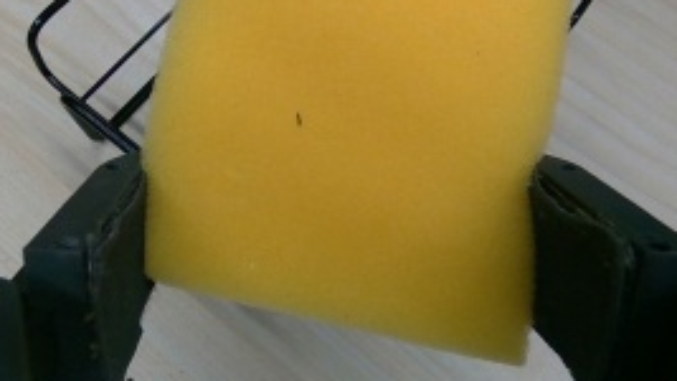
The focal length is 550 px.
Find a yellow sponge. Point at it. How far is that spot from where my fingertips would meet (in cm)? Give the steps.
Where the fingertips would meet: pixel (328, 194), depth ~ 11.2 cm
Yellow sponge: pixel (358, 82), depth ~ 9.1 cm
Forward = object depth - fingertip depth = 9.1 - 11.2 = -2.1 cm
Right of the fingertips ~ 0.3 cm
Down from the fingertips ~ -2.0 cm
Total distance = sqrt(forward**2 + right**2 + down**2) = sqrt((-2.1)**2 + 0.3**2 + (-2.0)**2) = 2.9 cm
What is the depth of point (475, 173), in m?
0.090
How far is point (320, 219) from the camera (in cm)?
9.0
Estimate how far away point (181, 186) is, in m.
0.091
